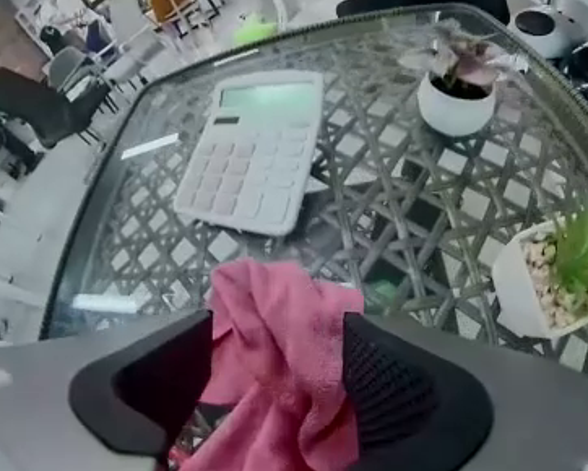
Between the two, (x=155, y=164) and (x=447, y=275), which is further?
(x=155, y=164)

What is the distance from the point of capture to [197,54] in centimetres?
185.9

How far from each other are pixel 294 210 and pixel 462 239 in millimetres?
124

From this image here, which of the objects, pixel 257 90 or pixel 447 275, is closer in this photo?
pixel 447 275

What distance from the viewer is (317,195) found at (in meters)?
0.203

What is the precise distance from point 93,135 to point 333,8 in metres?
2.159

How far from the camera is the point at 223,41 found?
1.833m

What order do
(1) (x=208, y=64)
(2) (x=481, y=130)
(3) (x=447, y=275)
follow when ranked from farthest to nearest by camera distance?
(1) (x=208, y=64) > (2) (x=481, y=130) > (3) (x=447, y=275)

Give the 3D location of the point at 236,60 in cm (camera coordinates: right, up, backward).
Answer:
(-9.1, 28.0, -32.5)

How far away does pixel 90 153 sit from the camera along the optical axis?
1627 mm

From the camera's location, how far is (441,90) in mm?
149

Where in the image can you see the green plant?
(561, 268)

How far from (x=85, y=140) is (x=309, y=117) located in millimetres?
2635

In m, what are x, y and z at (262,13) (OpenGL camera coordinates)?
(-0.188, 1.459, -1.210)

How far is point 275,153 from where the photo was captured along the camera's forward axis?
0.187 m

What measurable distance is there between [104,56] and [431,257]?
107.34 inches

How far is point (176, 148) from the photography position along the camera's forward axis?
27.3 centimetres

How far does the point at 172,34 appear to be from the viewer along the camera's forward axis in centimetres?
206.3
